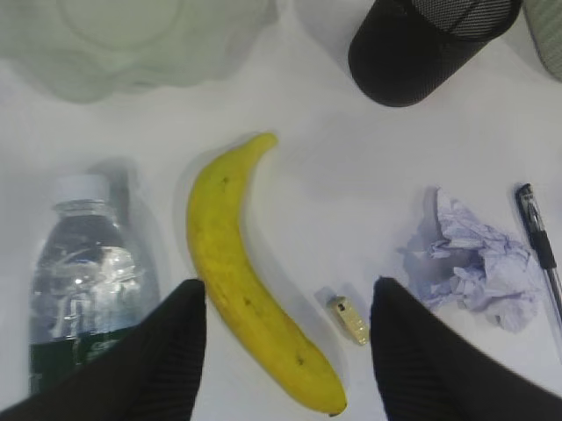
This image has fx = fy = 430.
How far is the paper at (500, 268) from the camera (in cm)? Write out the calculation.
True span: about 8.0 cm
Opposite edges: (431, 248), (544, 281)
Apparent span = sqrt((544 - 431)^2 + (281 - 248)^2) = 118 px
Depth = focal length * true span / apparent span = 430 * 8.0 / 118 = 29.2 cm
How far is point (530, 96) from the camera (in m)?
0.37
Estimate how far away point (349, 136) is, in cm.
33.8
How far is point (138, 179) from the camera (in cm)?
30.6
